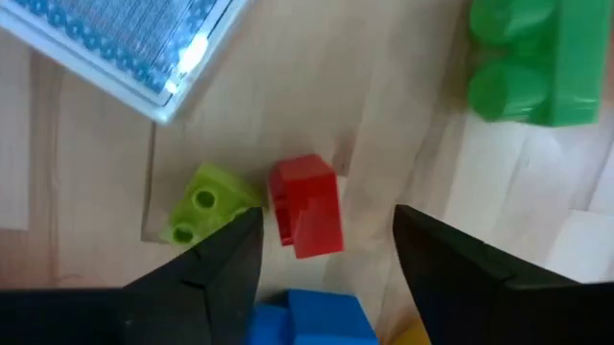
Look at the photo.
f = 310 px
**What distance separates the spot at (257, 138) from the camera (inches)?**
Depth: 5.4in.

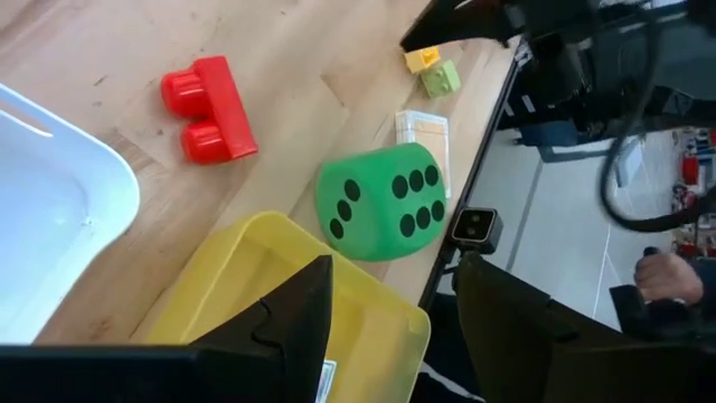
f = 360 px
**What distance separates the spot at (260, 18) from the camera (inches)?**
Depth: 10.8in.

